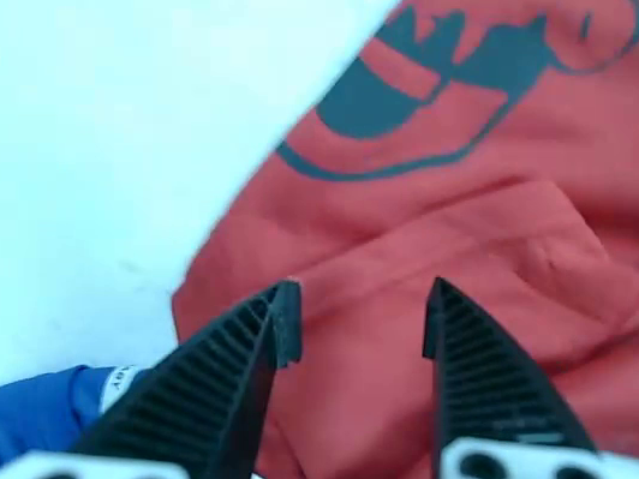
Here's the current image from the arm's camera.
Query: What's the depth to the spot at x=369, y=162 (centimetres)?
Result: Estimated at 17.6 cm.
Query: Tell me which of the spot at x=18, y=64 and the spot at x=587, y=214 sits nearer to the lens.
Result: The spot at x=587, y=214 is in front.
Query: Tell me how far into the scene the spot at x=254, y=21 sits, measured from the camera. Measure in centimetres.
Result: Roughly 18.3 cm from the viewpoint.
